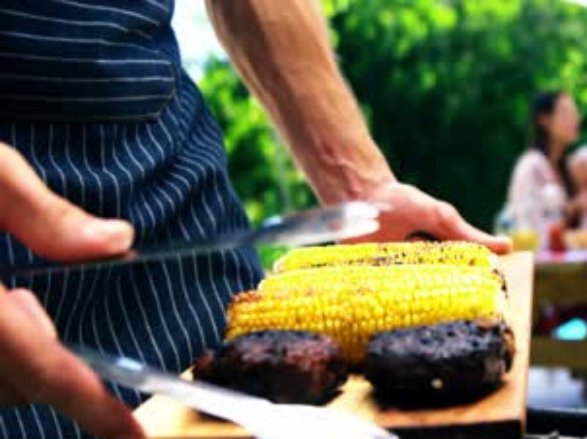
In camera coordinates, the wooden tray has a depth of 1.040 m.
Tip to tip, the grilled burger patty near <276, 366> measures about 0.099 m.
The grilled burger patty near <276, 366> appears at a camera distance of 1.000 m.
